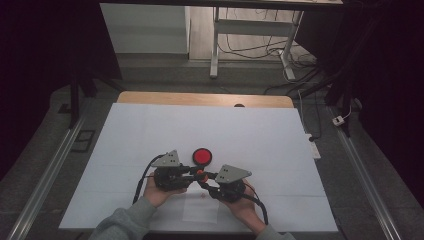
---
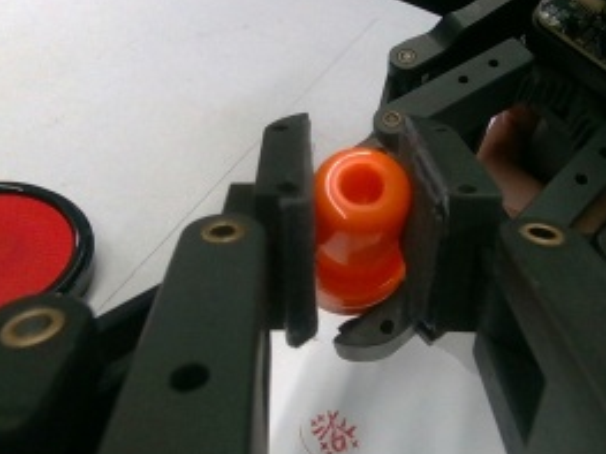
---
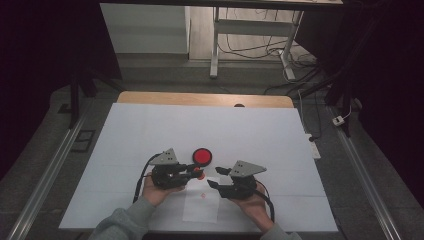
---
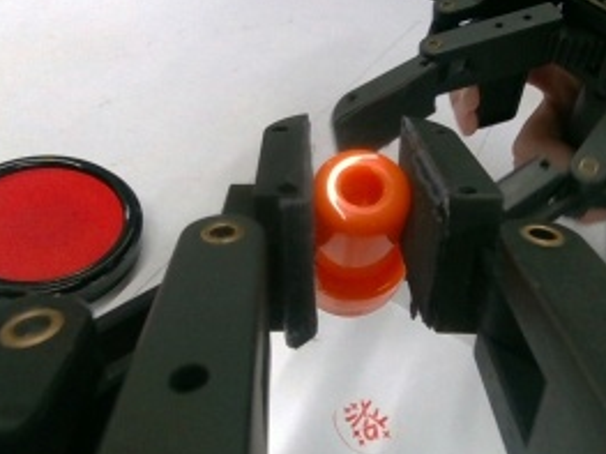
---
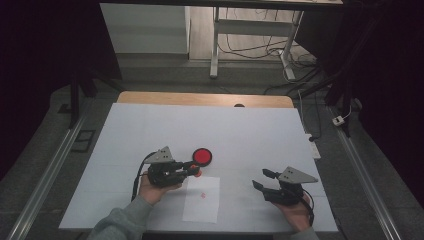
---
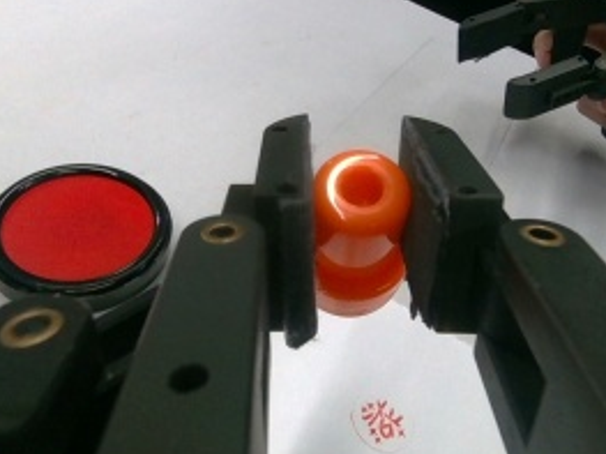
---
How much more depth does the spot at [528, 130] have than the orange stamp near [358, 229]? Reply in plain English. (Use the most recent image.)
The camera's distance to the spot at [528, 130] is greater than its distance to the orange stamp near [358, 229] by 26.6 centimetres.

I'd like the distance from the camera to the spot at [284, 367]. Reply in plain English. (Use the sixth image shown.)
The range from the camera to the spot at [284, 367] is 19.1 centimetres.

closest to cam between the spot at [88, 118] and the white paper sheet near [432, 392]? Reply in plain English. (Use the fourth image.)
Comparing the spot at [88, 118] with the white paper sheet near [432, 392], the nearer to the camera is the white paper sheet near [432, 392].

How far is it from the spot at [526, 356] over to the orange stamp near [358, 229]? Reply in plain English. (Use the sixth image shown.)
Straight-line distance, the spot at [526, 356] to the orange stamp near [358, 229]: 3.6 centimetres.

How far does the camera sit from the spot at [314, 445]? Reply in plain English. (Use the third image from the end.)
The camera is separated from the spot at [314, 445] by 16.7 centimetres.

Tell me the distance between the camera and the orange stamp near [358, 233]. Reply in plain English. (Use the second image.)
The orange stamp near [358, 233] appears at a camera distance of 9.9 centimetres.

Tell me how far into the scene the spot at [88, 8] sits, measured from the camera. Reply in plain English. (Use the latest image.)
The camera sees the spot at [88, 8] at a depth of 32.8 centimetres.

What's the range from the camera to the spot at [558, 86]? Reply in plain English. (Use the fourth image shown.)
Relative to the camera, the spot at [558, 86] sits at a depth of 20.7 centimetres.

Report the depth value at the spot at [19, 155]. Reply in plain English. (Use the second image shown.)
The z-distance from the camera to the spot at [19, 155] is 22.9 centimetres.

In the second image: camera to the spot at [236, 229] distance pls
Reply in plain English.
The z-distance from the camera to the spot at [236, 229] is 7.9 centimetres.

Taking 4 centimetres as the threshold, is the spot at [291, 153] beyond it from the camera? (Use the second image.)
Yes

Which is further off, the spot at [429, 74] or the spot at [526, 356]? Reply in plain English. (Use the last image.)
Comparing how far the spot at [429, 74] and the spot at [526, 356] are from the camera, the farther is the spot at [429, 74].

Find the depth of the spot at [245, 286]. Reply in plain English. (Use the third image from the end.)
The distance from the camera to the spot at [245, 286] is 6.3 centimetres.

